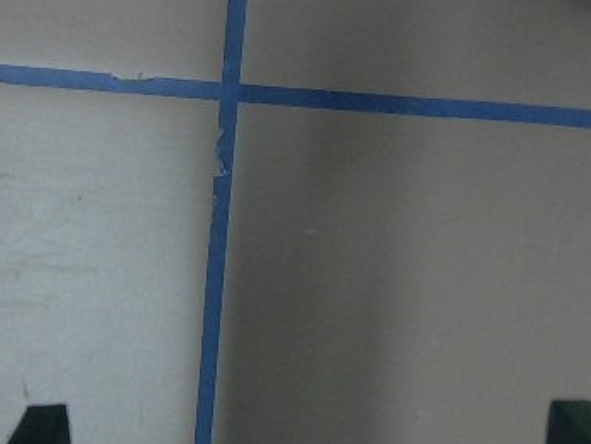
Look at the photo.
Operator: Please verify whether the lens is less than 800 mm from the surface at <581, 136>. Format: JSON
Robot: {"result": true}
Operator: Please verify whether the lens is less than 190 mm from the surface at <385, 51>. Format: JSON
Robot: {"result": false}
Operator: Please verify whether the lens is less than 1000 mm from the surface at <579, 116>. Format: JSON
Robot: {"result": true}
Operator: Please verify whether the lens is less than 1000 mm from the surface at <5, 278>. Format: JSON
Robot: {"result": true}
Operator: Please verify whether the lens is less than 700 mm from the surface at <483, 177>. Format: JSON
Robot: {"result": true}
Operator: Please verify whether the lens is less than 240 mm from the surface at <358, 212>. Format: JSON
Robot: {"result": false}
